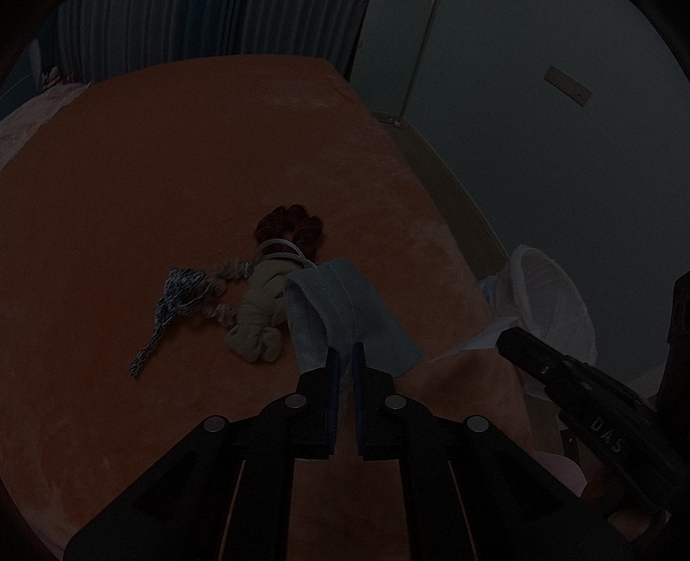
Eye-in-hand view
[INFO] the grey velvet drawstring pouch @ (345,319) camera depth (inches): 5
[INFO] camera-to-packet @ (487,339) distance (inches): 6
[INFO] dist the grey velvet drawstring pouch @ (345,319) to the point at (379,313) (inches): 1
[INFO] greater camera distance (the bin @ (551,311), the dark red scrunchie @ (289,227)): bin
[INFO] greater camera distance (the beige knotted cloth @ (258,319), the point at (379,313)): beige knotted cloth @ (258,319)
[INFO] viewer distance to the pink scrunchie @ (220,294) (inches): 10
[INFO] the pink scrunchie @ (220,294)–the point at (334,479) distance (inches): 8
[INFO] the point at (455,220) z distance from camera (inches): 50
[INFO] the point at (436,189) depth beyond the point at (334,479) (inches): 47
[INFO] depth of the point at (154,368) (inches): 8
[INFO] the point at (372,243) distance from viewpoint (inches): 13
